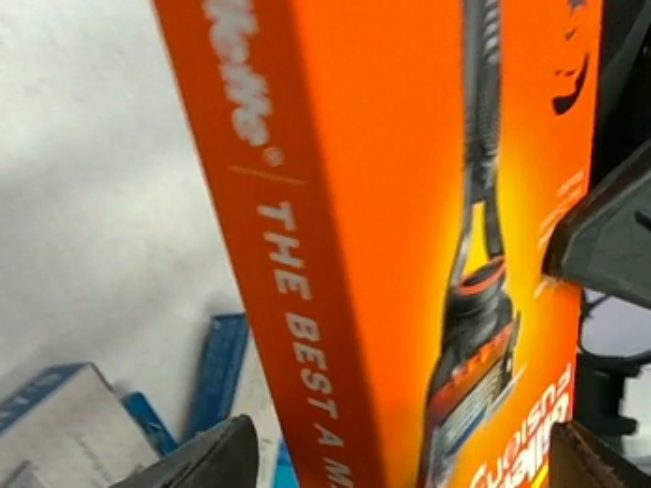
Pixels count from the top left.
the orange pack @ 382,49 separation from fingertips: 8 cm
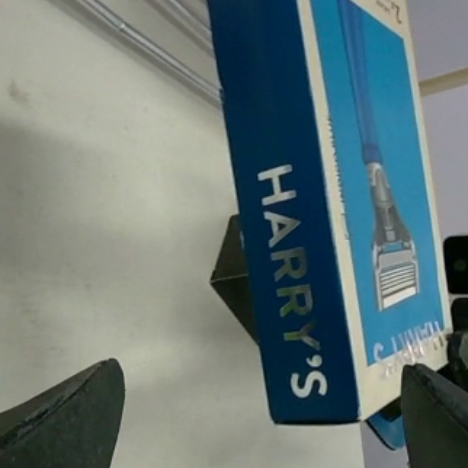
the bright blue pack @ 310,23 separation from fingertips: 11 cm
